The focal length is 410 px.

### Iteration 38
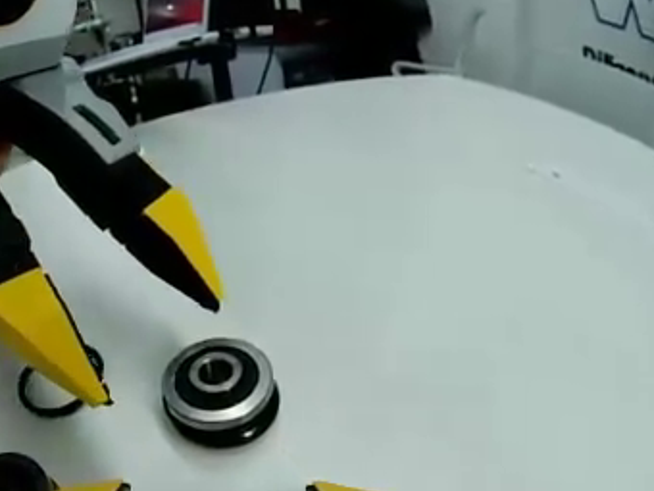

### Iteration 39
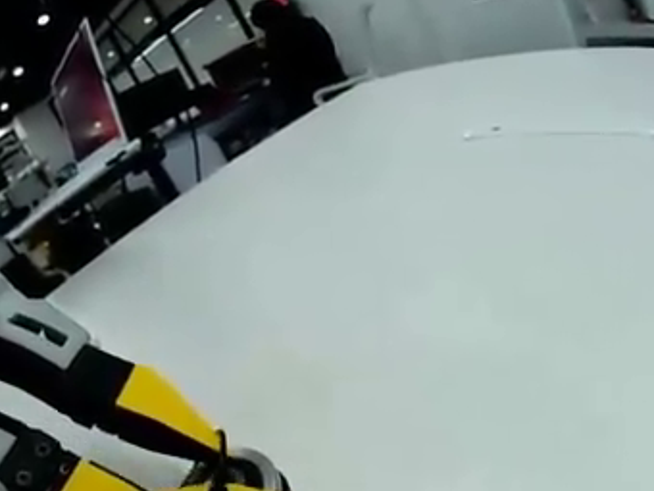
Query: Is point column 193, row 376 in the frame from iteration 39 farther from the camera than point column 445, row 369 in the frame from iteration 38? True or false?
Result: True.
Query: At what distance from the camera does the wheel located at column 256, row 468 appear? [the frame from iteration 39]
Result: About 5 in.
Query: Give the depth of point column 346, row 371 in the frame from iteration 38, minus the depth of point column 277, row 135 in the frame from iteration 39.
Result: -25 in.
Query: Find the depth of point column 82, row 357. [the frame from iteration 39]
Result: About 5 in.
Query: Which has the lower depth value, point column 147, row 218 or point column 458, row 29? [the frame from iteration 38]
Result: Point column 147, row 218.
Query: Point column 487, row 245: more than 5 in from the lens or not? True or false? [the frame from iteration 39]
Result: True.
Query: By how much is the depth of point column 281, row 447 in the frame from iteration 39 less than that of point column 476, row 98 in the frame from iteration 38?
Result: 24 in.
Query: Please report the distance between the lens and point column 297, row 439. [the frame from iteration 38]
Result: About 5 in.
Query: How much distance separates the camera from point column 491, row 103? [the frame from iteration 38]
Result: About 29 in.
